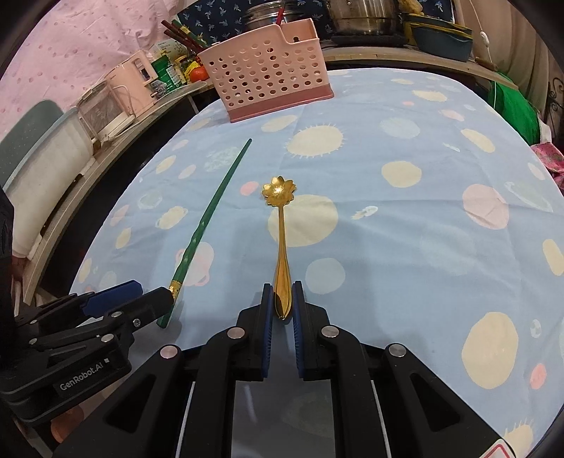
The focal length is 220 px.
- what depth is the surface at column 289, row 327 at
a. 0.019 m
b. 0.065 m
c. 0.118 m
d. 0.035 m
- c. 0.118 m
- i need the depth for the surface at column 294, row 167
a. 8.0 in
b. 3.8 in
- a. 8.0 in
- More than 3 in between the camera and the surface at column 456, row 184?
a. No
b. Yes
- b. Yes
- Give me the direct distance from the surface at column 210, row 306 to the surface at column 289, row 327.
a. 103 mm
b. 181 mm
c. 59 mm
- c. 59 mm
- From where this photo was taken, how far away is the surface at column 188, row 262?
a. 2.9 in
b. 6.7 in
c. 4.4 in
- b. 6.7 in
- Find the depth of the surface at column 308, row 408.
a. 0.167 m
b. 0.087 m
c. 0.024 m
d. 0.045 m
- b. 0.087 m
